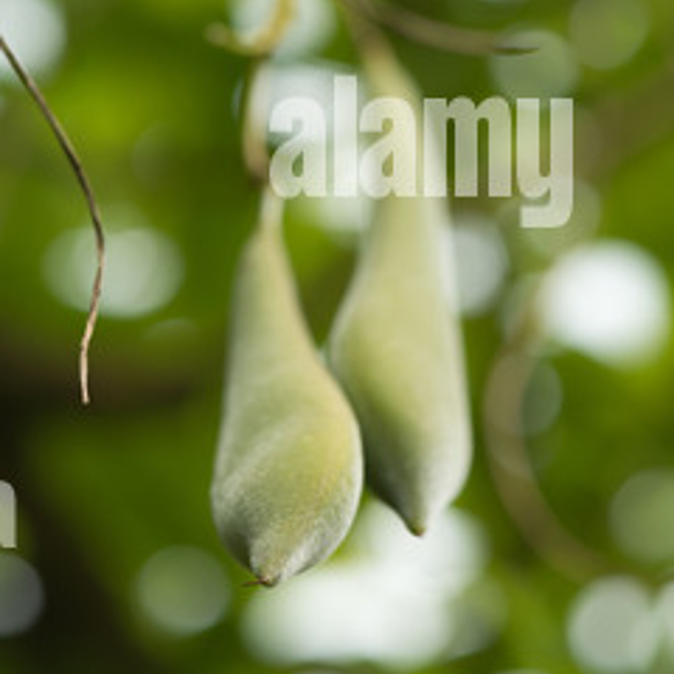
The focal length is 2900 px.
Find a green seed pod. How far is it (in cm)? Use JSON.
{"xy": [402, 341], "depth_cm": 60.4}
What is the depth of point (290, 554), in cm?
55.0
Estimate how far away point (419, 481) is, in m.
0.581
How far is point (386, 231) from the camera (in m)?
0.638
